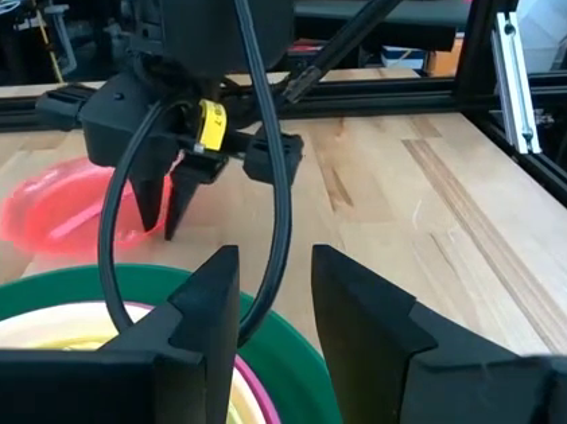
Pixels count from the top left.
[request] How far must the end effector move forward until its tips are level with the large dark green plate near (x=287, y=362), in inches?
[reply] 3.0 inches
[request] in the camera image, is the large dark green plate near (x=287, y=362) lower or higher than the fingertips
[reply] lower
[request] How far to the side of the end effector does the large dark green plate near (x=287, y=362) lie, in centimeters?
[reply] 1.7 centimeters right
